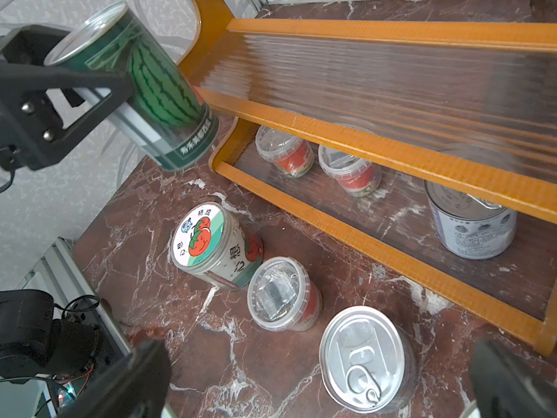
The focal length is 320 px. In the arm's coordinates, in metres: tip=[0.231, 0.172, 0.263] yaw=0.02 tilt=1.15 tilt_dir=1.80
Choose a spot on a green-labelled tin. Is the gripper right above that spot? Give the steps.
Green-labelled tin: at (165, 117)
Where the gripper would land: (439, 401)
Offset right in the image ≈ -0.157 m
Offset up in the image ≈ 0.178 m
Image right, in the arm's axes = (cos(yaw), sin(yaw)) = (cos(0.02), sin(0.02)) = (1.000, 0.020)
Image up, in the arm's axes = (-sin(yaw), cos(yaw)) = (-0.020, 1.000)
Move = offset right × image right + offset up × image up = -0.157 × (1.000, 0.020) + 0.178 × (-0.020, 1.000) = (-0.161, 0.175) m
Goal = tip + move = (0.231, 0.172) + (-0.161, 0.175) = (0.070, 0.347) m
Distance to move = √((-0.161)² + 0.175²) = 0.238 m
Lined up (within 0.02 m)? 0.238 ≥ 0.02, so no
